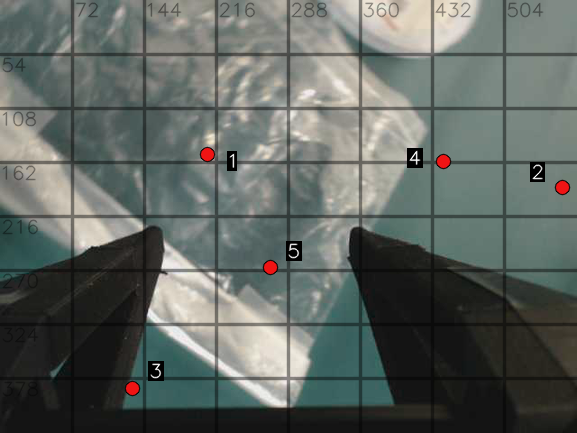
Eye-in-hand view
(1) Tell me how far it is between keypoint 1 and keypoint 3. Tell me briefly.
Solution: Looks like 0.119 m.
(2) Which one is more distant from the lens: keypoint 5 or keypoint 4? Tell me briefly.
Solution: The more distant is keypoint 4.
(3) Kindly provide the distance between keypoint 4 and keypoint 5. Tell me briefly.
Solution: Roughly 0.159 m in a straight line.
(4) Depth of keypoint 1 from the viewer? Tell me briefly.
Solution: The camera is 0.296 m from keypoint 1.
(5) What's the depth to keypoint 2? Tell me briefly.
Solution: Maybe 0.459 m.
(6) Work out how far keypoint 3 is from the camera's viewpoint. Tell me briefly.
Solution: Roughly 0.253 m from the viewpoint.
